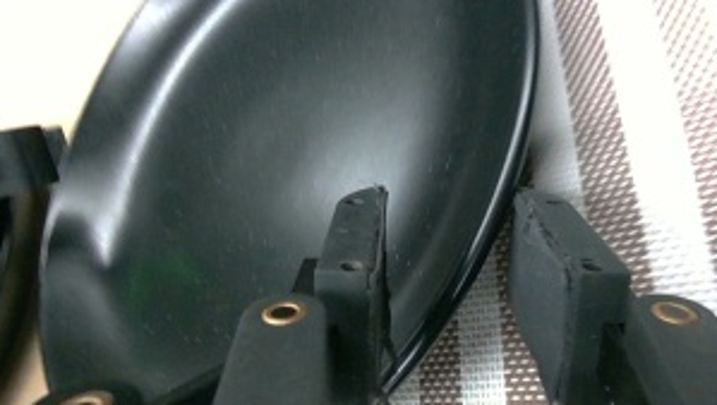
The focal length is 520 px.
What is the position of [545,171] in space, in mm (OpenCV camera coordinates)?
(46, -8, 124)

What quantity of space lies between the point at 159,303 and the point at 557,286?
0.163 m

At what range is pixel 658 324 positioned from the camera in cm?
6.3

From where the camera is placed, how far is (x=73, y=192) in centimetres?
22.7

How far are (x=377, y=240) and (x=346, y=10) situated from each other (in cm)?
12.2

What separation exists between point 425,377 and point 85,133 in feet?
0.609

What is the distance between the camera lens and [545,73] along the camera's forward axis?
0.433 feet

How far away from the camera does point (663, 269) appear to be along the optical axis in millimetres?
101

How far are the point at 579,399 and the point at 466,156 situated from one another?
5.2cm

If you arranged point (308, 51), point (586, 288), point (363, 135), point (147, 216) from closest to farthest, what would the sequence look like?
point (586, 288)
point (363, 135)
point (308, 51)
point (147, 216)

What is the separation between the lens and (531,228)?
81 millimetres

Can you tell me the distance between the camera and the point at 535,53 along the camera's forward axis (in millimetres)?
88

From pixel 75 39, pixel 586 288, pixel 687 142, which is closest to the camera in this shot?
pixel 586 288

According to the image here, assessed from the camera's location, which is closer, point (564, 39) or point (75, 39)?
point (564, 39)

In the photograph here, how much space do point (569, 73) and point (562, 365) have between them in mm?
83

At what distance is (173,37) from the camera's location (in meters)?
0.235

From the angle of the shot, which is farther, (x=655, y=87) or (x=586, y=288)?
(x=655, y=87)

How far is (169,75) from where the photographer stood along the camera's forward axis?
0.779ft

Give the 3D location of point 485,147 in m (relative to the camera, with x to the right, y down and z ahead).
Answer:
(0.024, -0.010, 0.096)

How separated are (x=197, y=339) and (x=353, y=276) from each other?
0.407 ft

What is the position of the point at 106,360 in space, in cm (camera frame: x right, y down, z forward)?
(-8.7, 5.5, 18.9)

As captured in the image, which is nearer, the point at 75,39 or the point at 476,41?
the point at 476,41

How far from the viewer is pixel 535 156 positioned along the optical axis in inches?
4.99
